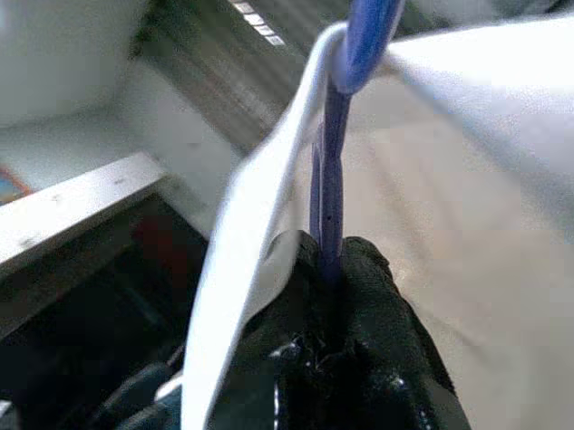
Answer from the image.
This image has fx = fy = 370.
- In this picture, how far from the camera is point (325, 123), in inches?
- 2.9 in.
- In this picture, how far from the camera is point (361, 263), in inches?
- 3.0 in.
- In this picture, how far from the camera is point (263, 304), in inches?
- 2.5 in.
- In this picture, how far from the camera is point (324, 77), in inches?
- 2.7 in.
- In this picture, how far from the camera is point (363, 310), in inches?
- 2.5 in.
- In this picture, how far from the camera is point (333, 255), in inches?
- 3.0 in.
